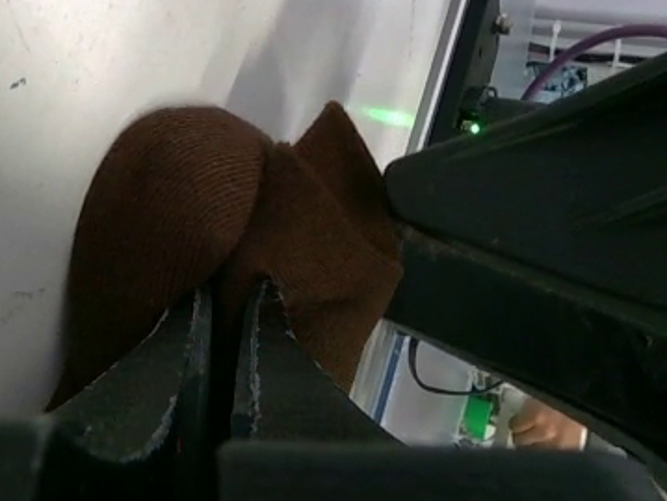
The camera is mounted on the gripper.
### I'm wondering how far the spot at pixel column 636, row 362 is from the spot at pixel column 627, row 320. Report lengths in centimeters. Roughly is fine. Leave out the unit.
6

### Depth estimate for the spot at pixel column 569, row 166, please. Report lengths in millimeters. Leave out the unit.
141

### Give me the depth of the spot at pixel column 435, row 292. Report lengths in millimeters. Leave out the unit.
195

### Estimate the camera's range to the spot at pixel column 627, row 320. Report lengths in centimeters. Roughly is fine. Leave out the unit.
14

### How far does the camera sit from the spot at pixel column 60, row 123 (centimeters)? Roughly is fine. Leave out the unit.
11

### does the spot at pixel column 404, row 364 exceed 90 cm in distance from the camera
No.

